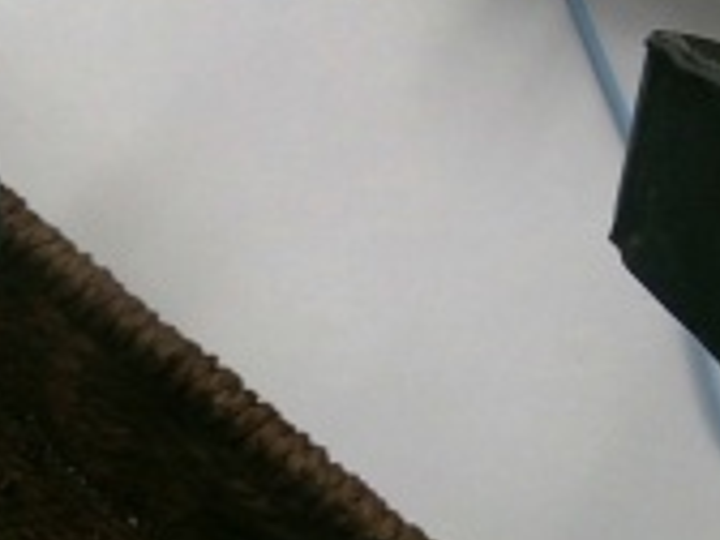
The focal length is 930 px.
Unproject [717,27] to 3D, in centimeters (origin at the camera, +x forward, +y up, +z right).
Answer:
(35.8, 9.2, 13.3)

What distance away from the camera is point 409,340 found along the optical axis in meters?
0.27

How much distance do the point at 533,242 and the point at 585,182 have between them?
3.2 centimetres

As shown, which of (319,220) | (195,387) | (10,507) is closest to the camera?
(195,387)

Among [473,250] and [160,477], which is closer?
[160,477]

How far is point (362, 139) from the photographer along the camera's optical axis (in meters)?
0.30

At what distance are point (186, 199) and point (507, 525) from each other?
12.5 centimetres

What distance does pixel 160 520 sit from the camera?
19.3 cm

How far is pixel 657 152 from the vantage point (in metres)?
0.11

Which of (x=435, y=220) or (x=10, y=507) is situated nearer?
(x=10, y=507)

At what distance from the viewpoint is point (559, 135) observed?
0.32 meters

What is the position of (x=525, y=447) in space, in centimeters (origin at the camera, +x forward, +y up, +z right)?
(26.2, -4.7, 4.3)

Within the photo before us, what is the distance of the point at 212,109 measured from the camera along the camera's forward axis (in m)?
0.29

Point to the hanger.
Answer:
(580, 10)

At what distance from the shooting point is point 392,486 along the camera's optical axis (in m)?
0.25

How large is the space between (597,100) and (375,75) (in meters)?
0.08

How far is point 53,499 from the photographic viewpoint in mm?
224

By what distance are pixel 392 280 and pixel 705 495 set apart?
0.331ft
